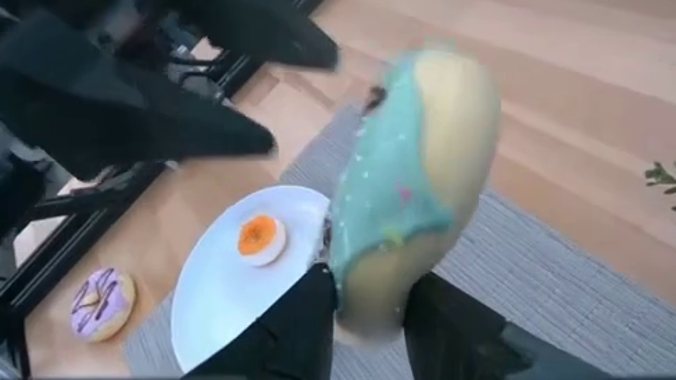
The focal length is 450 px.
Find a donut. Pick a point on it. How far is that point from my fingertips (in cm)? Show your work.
Where the fingertips would meet: at (377, 290), depth ≈ 10.9 cm
Donut: at (104, 296), depth ≈ 49.4 cm
Forward = object depth − fingertip depth = 49.4 − 10.9 = 38.5 cm
Right of the fingertips ≈ -26.2 cm
Down from the fingertips ≈ 7.2 cm
Distance = √(forward² + right² + down²) = √(38.5² + (-26.2)² + 7.2²) = 47.1 cm
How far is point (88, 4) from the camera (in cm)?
15.7
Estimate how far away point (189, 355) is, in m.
0.407
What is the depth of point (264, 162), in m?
0.515
